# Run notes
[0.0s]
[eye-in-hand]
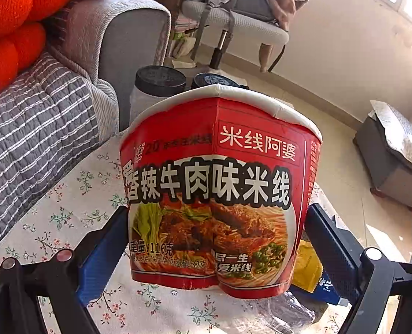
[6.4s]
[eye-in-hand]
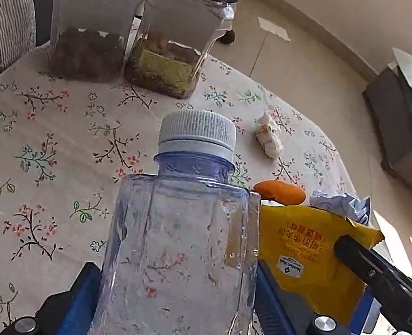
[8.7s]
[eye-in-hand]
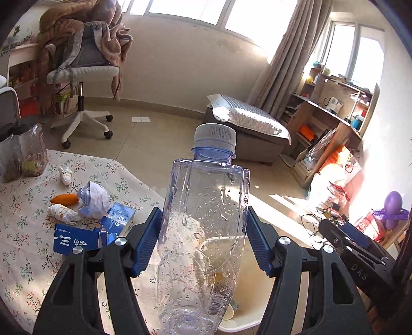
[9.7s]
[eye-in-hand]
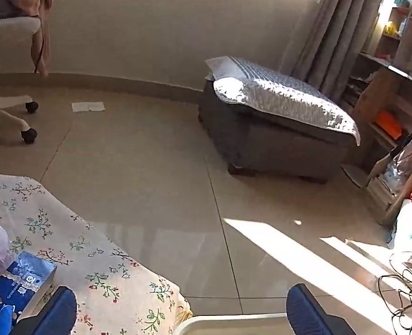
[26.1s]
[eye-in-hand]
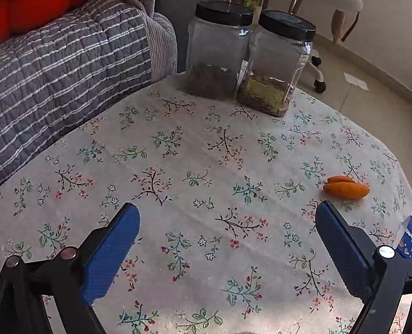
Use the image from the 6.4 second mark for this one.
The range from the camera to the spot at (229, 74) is 17.2 inches.
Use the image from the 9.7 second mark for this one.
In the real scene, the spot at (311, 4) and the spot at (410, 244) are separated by 50.9 inches, point to point.
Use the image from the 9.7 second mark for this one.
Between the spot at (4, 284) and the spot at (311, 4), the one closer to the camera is the spot at (4, 284).
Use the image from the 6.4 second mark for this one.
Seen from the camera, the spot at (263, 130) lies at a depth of 14.4 inches.
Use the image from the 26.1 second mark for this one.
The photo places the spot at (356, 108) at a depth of 36.6 inches.
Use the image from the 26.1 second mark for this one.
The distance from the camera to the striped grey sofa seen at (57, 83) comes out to 9.9 inches.
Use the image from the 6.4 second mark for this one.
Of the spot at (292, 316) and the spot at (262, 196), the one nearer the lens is the spot at (292, 316).
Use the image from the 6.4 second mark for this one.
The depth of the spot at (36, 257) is 7.9 inches.
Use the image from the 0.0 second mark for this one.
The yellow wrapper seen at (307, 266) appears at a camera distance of 11.3 inches.
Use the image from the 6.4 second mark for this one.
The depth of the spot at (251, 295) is 3.8 inches.
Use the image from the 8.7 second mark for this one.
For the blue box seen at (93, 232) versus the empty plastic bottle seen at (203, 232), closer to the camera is the empty plastic bottle.
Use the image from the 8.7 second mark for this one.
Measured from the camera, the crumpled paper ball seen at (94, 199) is 9.7 inches away.
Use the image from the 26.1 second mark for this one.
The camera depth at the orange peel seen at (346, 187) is 10.8 inches.
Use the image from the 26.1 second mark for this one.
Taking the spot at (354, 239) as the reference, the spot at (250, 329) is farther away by 4.2 inches.
